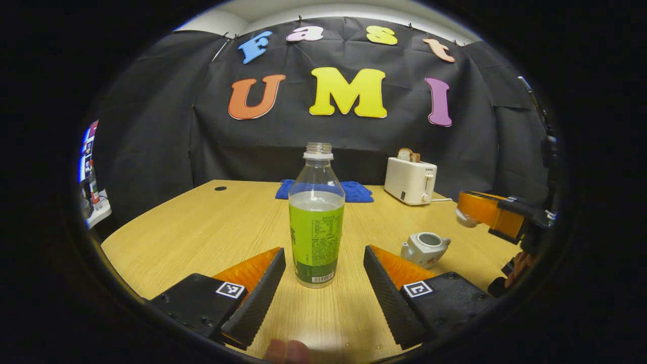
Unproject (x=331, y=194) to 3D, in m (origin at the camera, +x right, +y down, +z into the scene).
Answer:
(0.007, 0.009, 0.143)

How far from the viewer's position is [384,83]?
1.853 ft

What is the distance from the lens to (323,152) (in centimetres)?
14.4

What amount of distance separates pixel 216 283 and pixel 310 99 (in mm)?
732

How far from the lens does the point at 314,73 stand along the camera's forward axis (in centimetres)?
56.9

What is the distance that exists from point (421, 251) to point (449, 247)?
0.515 ft

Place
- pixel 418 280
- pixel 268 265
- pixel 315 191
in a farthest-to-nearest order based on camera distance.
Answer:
pixel 315 191, pixel 268 265, pixel 418 280

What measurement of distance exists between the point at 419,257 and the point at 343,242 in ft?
0.485

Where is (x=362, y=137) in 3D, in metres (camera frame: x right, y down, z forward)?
(0.160, -0.227, 0.630)

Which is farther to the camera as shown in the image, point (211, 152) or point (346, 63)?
point (211, 152)

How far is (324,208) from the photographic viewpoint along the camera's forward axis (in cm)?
13.9

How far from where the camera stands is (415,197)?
0.460 metres

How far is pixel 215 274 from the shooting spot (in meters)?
0.164

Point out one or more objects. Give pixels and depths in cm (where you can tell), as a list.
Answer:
- uncapped water bottle (316, 223)
- wooden table (201, 227): 27.8 cm
- white teapot (424, 247): 17.2 cm
- small white lid (463, 218)

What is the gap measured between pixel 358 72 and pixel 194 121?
0.879 meters

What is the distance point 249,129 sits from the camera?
63.7 centimetres

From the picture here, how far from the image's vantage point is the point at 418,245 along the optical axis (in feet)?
0.587

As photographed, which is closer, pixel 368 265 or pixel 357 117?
pixel 368 265
